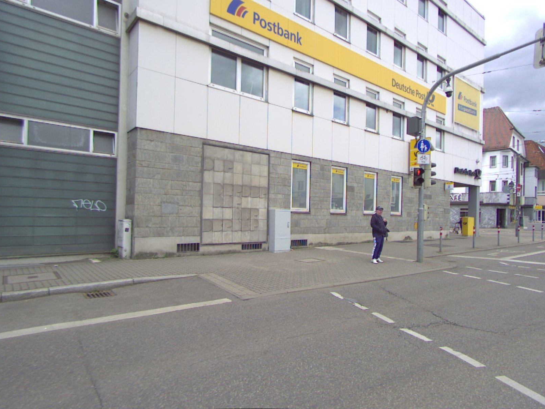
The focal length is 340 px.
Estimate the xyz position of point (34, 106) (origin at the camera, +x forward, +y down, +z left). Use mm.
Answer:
(8322, -2407, 6125)

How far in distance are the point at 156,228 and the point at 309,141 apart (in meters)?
6.93

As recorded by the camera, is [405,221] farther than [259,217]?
Yes

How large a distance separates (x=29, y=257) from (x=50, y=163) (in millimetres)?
2384

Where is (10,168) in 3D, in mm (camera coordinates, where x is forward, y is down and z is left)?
(7964, -850, 6478)

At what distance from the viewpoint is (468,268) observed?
30.3 ft

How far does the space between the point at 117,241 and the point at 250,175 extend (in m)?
4.74

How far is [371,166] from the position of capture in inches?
638

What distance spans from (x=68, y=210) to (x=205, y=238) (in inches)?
153

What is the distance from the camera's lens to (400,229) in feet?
59.1

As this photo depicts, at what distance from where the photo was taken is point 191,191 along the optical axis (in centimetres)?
1014

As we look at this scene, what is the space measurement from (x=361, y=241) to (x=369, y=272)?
7064 millimetres

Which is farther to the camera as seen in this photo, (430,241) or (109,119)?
(430,241)

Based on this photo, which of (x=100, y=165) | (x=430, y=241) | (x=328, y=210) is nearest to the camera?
(x=100, y=165)

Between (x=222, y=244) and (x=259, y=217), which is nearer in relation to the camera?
(x=222, y=244)

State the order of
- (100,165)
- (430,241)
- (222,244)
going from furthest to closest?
(430,241)
(222,244)
(100,165)

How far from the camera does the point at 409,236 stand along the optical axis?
18468mm

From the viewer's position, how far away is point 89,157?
9.24m

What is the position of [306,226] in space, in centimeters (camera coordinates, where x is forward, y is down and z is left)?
(1338, 83, -134)

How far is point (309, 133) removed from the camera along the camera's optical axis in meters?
13.5

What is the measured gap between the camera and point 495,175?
42882 millimetres

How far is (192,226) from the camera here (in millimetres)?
10153

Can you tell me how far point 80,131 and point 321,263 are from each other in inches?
292
